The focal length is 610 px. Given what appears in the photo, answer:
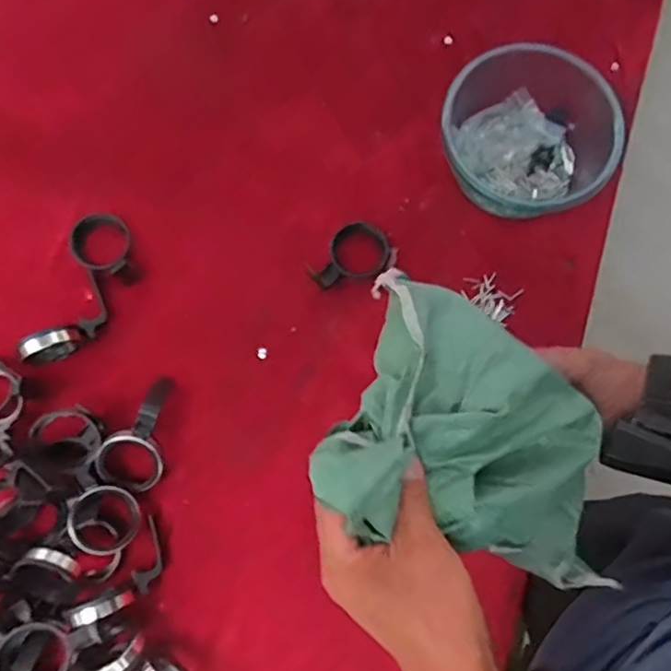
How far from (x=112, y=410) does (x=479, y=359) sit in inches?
19.11

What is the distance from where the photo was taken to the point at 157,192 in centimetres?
74.0

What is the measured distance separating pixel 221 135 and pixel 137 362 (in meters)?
0.299

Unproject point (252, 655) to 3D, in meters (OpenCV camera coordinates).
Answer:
(-0.092, 0.357, 0.661)

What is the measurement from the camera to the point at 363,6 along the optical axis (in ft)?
2.683

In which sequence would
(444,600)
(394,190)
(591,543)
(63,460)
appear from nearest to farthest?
1. (444,600)
2. (591,543)
3. (63,460)
4. (394,190)

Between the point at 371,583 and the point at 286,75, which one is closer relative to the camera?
the point at 371,583

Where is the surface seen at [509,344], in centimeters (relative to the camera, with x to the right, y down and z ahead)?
(12.1, 0.6, 41.6)

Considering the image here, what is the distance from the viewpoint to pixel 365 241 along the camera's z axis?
2.434 feet

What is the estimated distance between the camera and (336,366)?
74.3 centimetres

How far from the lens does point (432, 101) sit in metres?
0.788

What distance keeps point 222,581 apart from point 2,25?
692 mm

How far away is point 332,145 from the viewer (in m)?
0.798

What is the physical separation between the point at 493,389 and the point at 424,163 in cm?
44.3

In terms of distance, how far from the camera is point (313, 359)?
0.745m

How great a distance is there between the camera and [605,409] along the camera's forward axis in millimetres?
463

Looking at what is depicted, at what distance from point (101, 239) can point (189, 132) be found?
0.168m

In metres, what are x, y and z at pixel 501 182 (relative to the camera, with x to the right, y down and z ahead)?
(0.206, -0.189, 0.750)

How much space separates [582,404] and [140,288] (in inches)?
20.65

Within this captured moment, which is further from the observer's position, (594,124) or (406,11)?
(406,11)

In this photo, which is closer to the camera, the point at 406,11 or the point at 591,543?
the point at 591,543

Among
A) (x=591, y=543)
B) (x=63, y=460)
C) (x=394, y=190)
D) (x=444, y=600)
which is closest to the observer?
(x=444, y=600)

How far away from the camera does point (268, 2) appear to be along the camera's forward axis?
82.9cm
